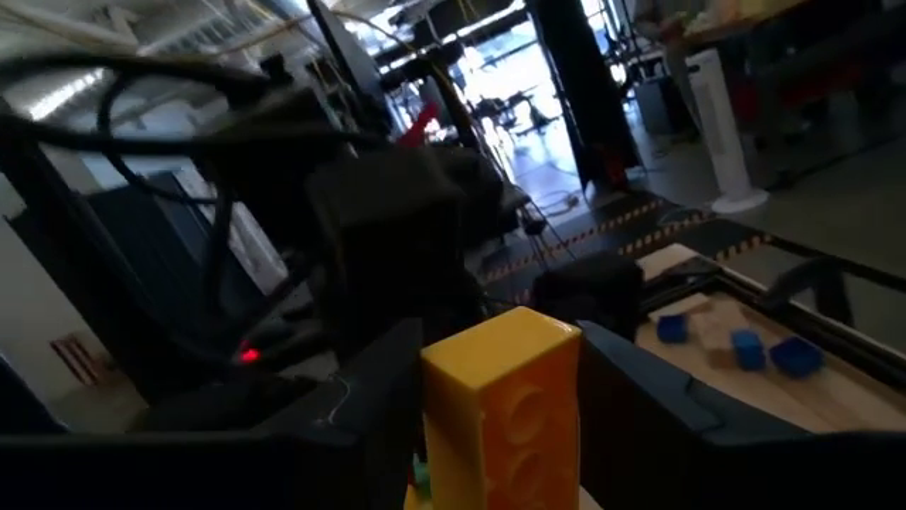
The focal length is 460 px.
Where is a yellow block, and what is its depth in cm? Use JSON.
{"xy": [501, 405], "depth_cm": 8.6}
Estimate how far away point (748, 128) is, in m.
2.817
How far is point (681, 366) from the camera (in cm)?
53.2
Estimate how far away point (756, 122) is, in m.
2.778
